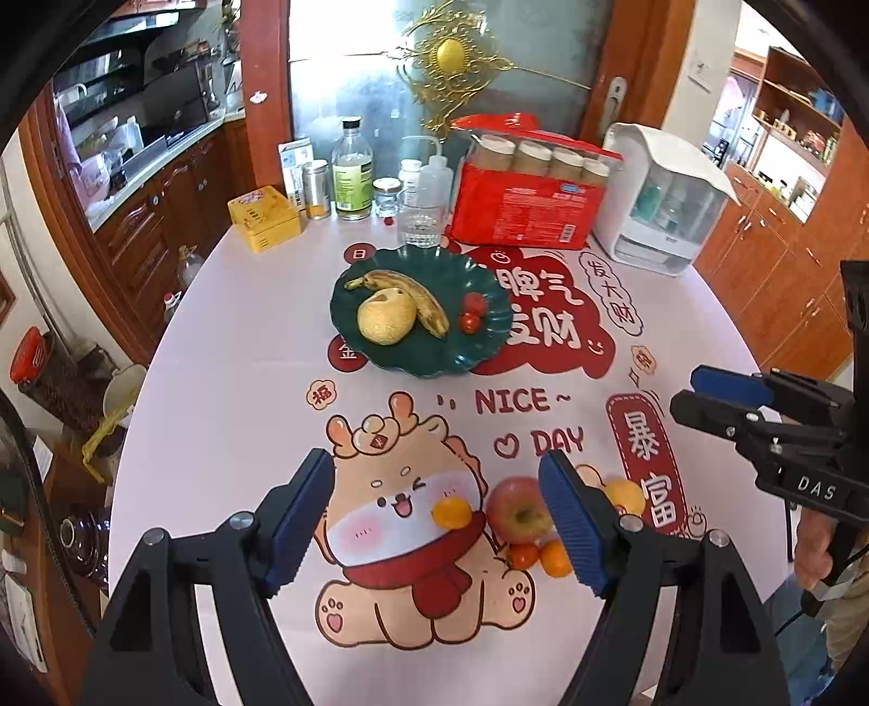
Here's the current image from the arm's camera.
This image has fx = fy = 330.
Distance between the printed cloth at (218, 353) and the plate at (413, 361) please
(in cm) It comes to 26.8 cm.
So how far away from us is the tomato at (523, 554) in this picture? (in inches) The tomato at (523, 554) sits about 10.5 in away.
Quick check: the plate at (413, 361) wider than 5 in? Yes.
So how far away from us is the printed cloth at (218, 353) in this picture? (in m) Approximately 0.384 m.
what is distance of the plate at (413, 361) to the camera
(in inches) Looks like 15.5 in.
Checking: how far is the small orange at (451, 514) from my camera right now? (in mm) Maybe 284 mm.
